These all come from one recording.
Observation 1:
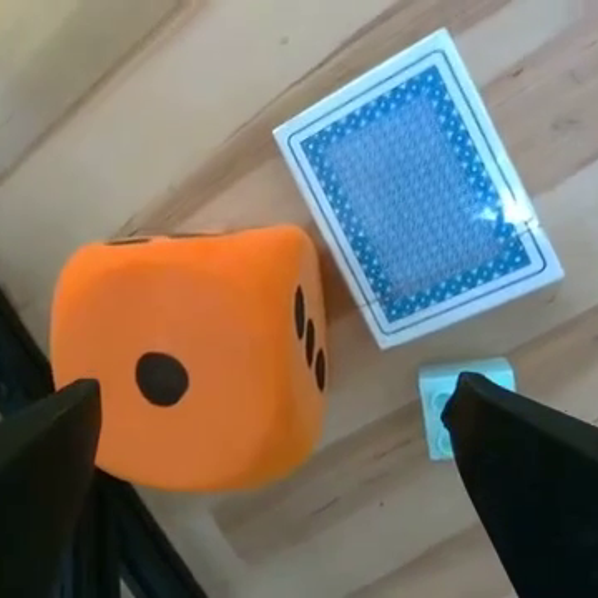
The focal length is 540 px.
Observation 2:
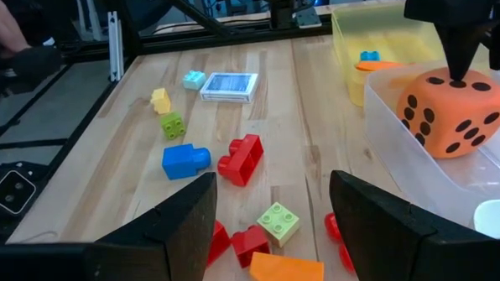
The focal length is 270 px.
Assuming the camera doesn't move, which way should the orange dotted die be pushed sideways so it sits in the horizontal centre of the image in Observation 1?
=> right
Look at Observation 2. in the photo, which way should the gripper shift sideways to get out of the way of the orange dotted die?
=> left
